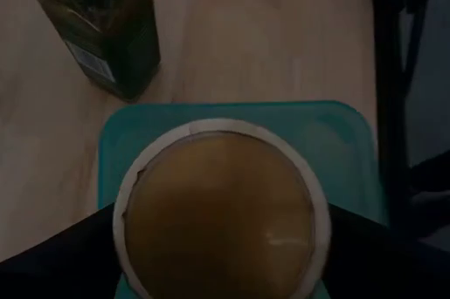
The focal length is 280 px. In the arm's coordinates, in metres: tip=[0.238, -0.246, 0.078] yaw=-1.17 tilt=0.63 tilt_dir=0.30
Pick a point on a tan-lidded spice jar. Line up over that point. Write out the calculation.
Tan-lidded spice jar: pixel (221, 217)
Spot straight below the gripper: (216, 208)
Gap right in the image ≈ -0.004 m
Gap up in the image ≈ -0.006 m
Image right, in the arm's axes = (cos(yaw), sin(yaw)) = (cos(-1.17), sin(-1.17)) = (0.390, -0.921)
Image up, in the arm's axes = (-sin(yaw), cos(yaw)) = (0.921, 0.390)
Move = gap right × image right + gap up × image up = -0.004 × (0.390, -0.921) + (-0.006) × (0.921, 0.390) = (-0.007, 0.001) m
New position = tip + move = (0.238, -0.246) + (-0.007, 0.001) = (0.231, -0.245) m
Distance to move = √((-0.007)² + 0.001²) = 0.007 m
Lined up before the move (within 0.02 m)? 0.007 < 0.02, so yes
